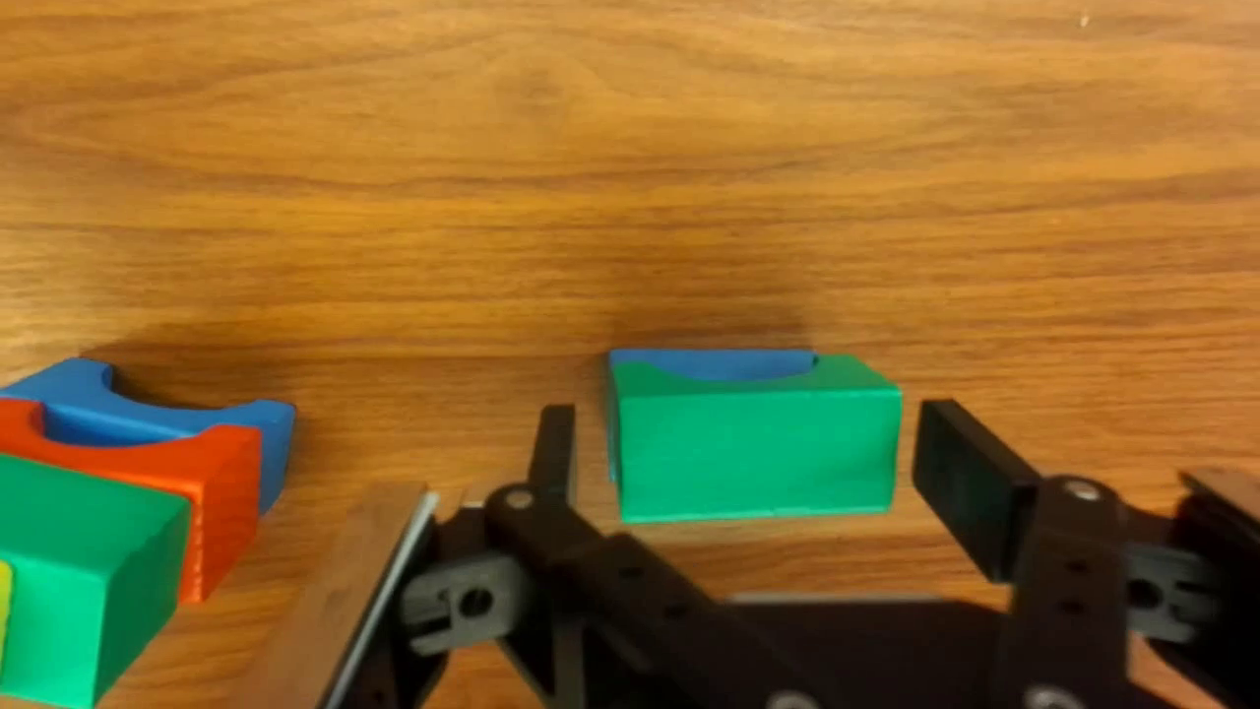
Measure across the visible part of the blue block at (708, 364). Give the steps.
True span ~ 5.2 cm
Endpoints: (609, 364), (813, 365)
Span in pixels = sqrt((813 - 609)**2 + (365 - 364)**2) = 204 px
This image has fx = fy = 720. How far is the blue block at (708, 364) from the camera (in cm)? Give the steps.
Distance = focal length * true span / span in pixels = 720 * 5.2 / 204 = 18.4 cm
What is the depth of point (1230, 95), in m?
0.185
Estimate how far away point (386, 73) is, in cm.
17.6
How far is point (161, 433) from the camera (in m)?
0.166
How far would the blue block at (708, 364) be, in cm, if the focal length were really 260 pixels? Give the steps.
Distance = focal length * true span / span in pixels = 260 * 5.2 / 204 = 6.6 cm
